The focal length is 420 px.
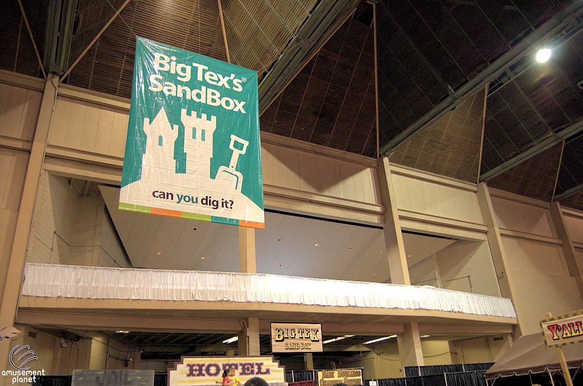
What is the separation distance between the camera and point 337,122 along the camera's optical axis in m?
22.7

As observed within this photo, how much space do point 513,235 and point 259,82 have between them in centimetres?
1939

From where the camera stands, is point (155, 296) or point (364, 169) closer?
point (155, 296)

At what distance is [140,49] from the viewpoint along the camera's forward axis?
37.6 ft

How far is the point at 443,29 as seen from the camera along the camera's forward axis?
19.3m

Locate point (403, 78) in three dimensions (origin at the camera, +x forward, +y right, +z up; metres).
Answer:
(21.59, 5.79, 5.94)

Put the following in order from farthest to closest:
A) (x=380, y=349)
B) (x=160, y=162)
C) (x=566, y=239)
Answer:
1. (x=380, y=349)
2. (x=566, y=239)
3. (x=160, y=162)

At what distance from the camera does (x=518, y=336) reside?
23.2 m

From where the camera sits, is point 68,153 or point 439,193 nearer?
point 68,153

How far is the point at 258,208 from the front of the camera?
37.3 ft

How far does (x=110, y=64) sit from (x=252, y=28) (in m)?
6.24

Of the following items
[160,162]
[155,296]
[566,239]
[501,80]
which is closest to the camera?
[160,162]

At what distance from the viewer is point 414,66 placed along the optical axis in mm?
20891

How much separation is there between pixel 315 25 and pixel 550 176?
22.3m

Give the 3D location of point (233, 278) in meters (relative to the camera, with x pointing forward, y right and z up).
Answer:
(16.16, -2.24, -3.32)

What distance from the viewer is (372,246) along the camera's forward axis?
27.1 meters

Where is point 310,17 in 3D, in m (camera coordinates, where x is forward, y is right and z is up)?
(15.30, 0.68, 6.44)

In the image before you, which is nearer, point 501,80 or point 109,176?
point 109,176

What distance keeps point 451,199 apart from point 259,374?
58.7 ft

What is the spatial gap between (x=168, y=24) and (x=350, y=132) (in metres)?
10.9

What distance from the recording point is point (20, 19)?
15.8 meters

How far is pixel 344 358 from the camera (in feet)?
122

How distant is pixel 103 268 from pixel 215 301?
4.09 m
